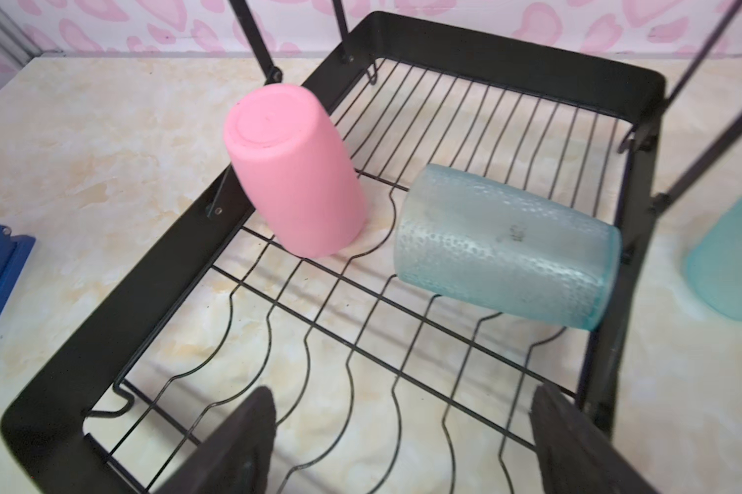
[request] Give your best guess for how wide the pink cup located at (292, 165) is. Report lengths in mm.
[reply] Around 65 mm
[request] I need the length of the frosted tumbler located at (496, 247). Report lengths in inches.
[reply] Around 4.5 in
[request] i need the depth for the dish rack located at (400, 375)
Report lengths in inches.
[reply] Around 9.0 in
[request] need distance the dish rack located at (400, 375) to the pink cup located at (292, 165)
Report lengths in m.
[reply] Around 0.150 m
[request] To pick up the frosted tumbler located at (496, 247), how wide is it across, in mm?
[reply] Around 66 mm
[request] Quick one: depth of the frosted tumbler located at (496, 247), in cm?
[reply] Around 17.7 cm
